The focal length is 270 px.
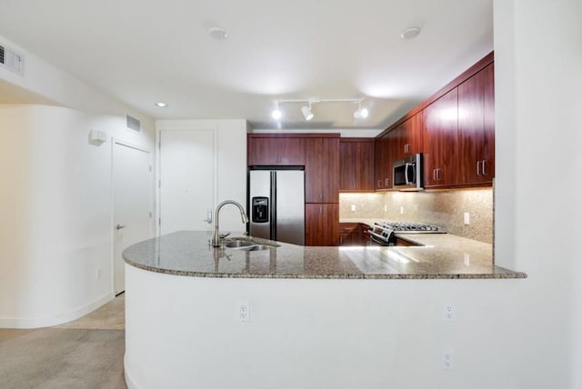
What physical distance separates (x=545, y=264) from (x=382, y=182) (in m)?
2.82

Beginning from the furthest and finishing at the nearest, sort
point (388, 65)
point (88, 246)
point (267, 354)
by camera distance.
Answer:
1. point (88, 246)
2. point (388, 65)
3. point (267, 354)

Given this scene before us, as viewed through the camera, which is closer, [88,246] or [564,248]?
[564,248]

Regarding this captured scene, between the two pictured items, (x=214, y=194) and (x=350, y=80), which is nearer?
(x=350, y=80)

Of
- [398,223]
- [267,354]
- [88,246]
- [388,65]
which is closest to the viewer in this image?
[267,354]

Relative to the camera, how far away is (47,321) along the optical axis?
2643mm

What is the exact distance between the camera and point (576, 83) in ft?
4.97

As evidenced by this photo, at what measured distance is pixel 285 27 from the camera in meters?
1.90

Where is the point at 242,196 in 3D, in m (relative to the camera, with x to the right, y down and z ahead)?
(-0.76, 0.04, 4.21)

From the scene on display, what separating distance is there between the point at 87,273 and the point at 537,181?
4.01 meters

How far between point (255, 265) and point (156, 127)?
3639 millimetres

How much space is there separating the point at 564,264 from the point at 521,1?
1.49 m

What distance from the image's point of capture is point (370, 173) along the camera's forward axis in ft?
15.3

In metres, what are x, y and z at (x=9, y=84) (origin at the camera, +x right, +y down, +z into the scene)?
(-2.28, -0.89, 2.18)

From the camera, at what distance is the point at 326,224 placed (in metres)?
4.27

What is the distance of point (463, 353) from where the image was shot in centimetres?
149

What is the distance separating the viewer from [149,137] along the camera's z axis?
4.13 m

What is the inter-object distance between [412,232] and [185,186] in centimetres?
335

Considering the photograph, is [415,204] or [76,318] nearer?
[76,318]

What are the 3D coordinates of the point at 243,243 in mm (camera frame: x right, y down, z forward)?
(-452, 460, 2543)

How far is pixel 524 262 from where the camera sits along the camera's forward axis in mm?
1499

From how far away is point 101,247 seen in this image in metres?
3.17

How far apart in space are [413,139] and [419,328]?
7.59ft
